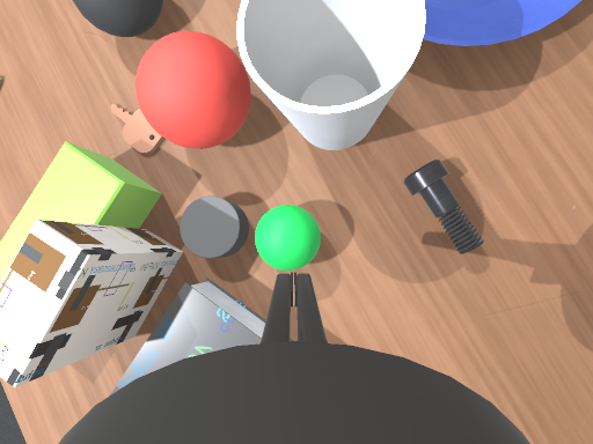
The real-world distance between the ball @ column 287, row 237 and the bolt @ column 444, row 205 is approximately 0.092 m.
The scene depth at the box @ column 77, row 294 is 0.166 m.
Checking the ball @ column 287, row 237 against the key @ column 138, row 131, the one with less depth is the ball.
